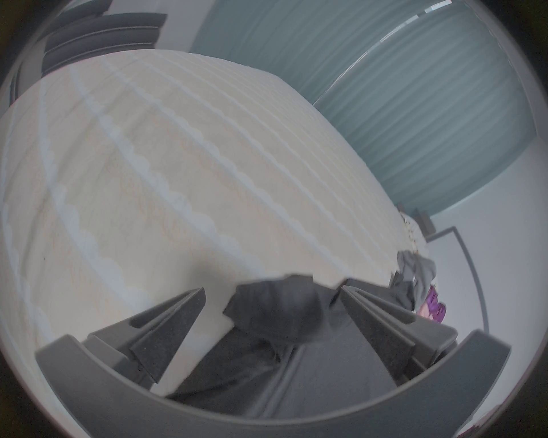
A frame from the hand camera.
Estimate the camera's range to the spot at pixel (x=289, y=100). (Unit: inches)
20.4
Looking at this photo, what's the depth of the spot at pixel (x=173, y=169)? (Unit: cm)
12.1
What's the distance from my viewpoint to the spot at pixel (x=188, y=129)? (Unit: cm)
15.0
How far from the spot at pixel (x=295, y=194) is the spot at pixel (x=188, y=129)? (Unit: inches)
6.6
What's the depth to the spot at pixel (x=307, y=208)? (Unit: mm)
213
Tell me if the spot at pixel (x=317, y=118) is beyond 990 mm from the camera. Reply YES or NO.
NO
